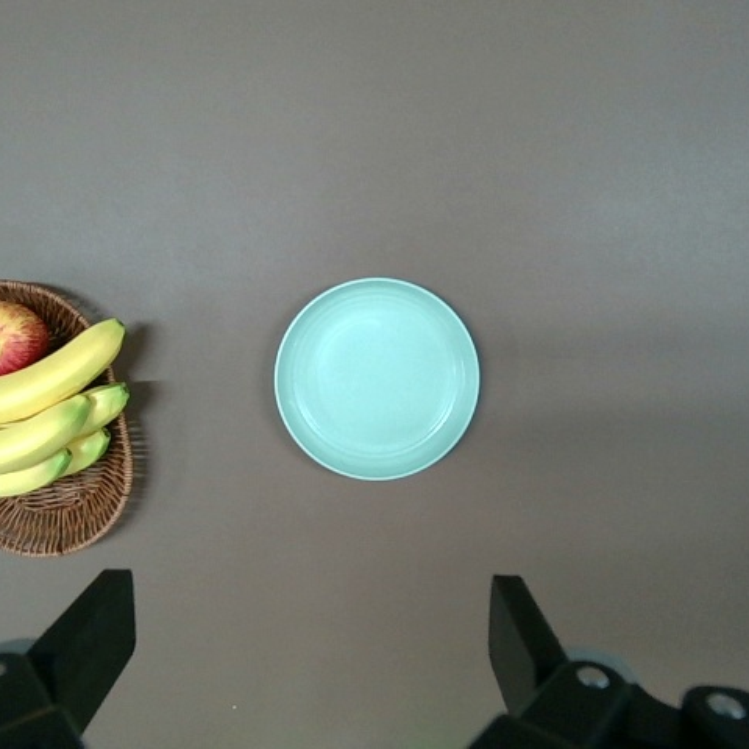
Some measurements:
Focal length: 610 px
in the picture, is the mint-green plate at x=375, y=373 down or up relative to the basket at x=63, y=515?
Up
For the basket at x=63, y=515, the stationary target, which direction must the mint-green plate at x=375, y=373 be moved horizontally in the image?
Left
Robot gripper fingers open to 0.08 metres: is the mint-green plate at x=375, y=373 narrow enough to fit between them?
No
